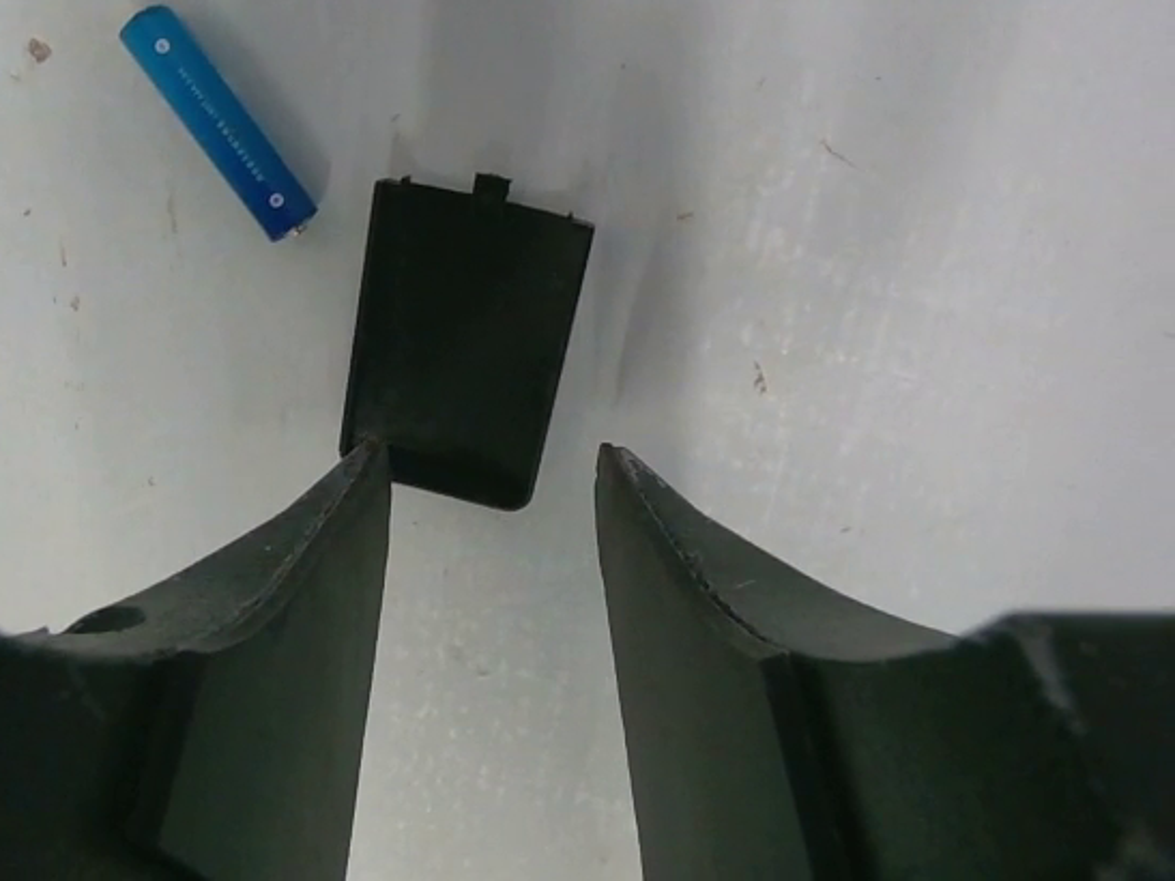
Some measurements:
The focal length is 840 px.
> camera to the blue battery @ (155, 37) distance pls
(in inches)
5.5 inches
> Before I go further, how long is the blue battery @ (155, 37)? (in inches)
1.7 inches
